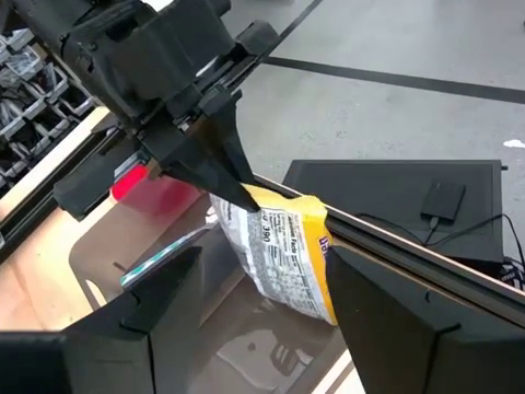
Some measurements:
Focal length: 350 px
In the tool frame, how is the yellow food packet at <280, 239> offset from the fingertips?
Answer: right 0.9 in, then down 2.2 in, then forward 4.9 in
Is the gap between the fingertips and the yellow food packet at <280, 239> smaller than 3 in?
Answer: no
